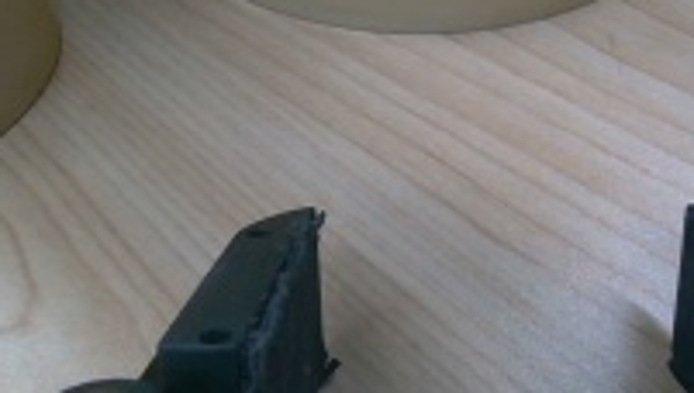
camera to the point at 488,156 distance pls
I'd say 12.6 centimeters.
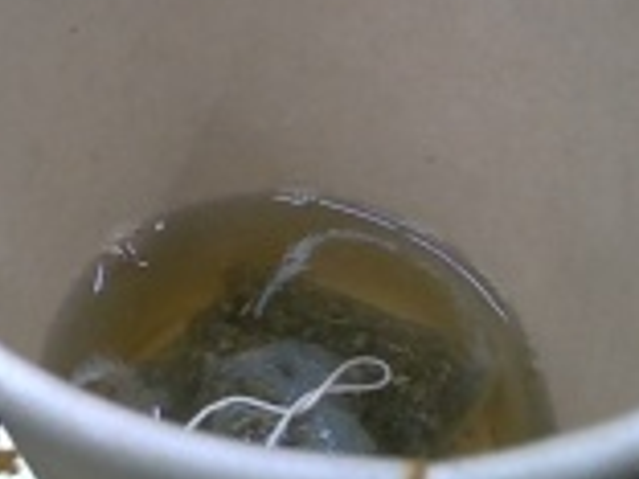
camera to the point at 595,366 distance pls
I'd say 9.8 centimeters.
